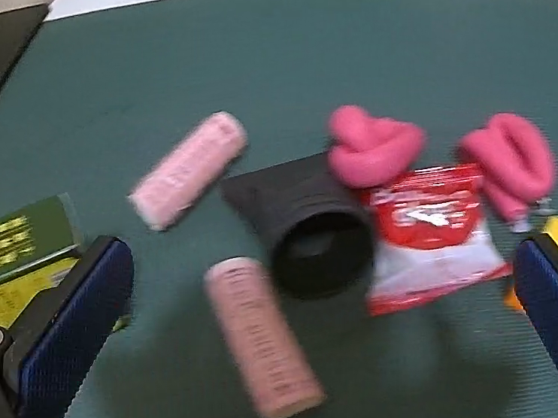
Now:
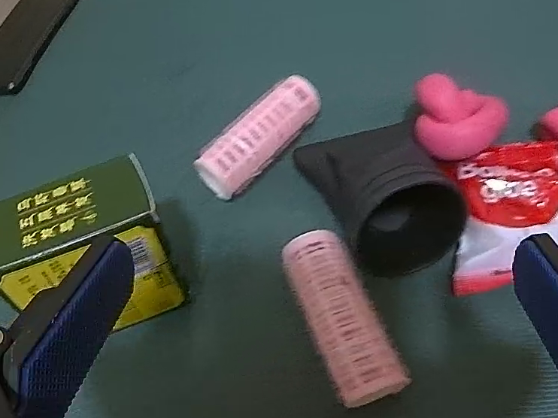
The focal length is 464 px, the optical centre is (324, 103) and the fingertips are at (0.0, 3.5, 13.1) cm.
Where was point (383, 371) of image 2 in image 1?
[298, 386]
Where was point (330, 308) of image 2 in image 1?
[246, 328]
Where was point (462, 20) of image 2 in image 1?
[388, 48]
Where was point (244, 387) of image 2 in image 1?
[174, 401]
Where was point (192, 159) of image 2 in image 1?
[125, 194]
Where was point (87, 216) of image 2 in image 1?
[26, 249]
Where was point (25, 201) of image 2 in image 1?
out of view
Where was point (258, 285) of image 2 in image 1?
[183, 308]
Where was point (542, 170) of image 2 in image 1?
[459, 192]
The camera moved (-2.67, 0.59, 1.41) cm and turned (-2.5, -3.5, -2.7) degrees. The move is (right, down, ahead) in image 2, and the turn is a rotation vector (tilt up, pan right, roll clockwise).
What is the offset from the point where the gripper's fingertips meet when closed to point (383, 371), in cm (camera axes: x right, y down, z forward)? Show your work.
In image 1: (298, 386)
Lens distortion: too large to triangulate
Depth by eye ≈ 13.7 cm
Right of the camera ≈ 2.0 cm
Down from the camera ≈ 9.1 cm
From the fingertips = (right, down, depth) - fingertips = (2.0, 9.1, 13.7) - (0.0, 3.5, 13.1) = (2.0, 5.6, 0.6) cm
Between the fingers? no
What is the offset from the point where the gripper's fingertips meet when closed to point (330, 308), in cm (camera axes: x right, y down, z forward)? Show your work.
In image 1: (246, 328)
Lens distortion: too large to triangulate
Depth by eye ≈ 15.5 cm
Right of the camera ≈ 0.2 cm
Down from the camera ≈ 7.3 cm
From the fingertips = (right, down, depth) - fingertips = (0.2, 7.3, 15.5) - (0.0, 3.5, 13.1) = (0.2, 3.8, 2.4) cm
Between the fingers? no
